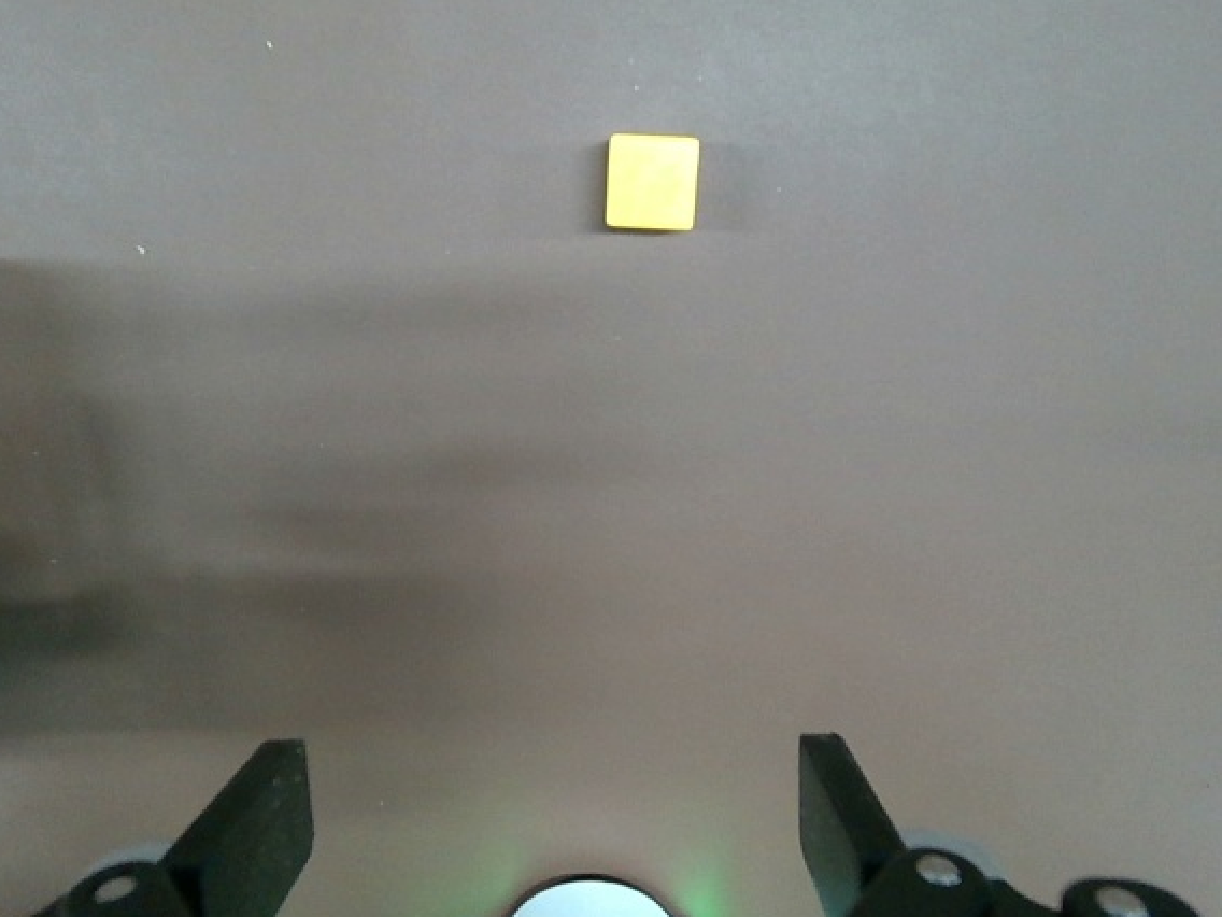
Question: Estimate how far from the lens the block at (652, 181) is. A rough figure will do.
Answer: 0.46 m

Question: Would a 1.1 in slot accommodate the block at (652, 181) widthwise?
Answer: no

